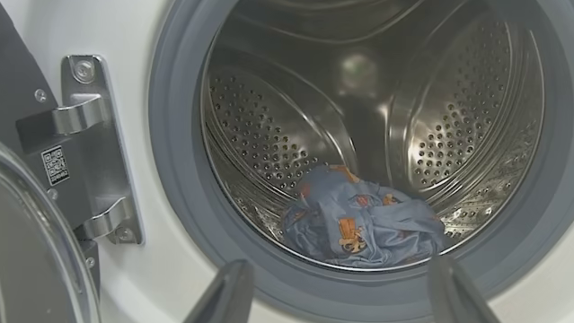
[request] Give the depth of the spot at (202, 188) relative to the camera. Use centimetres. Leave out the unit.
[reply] 32.7
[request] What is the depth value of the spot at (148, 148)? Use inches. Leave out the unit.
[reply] 12.5
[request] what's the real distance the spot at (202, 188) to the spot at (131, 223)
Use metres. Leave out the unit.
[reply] 0.059
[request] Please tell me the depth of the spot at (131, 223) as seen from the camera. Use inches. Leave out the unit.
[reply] 13.2
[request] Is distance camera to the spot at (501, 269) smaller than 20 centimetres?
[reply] no
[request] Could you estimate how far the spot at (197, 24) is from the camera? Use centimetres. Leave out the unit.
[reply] 28.1
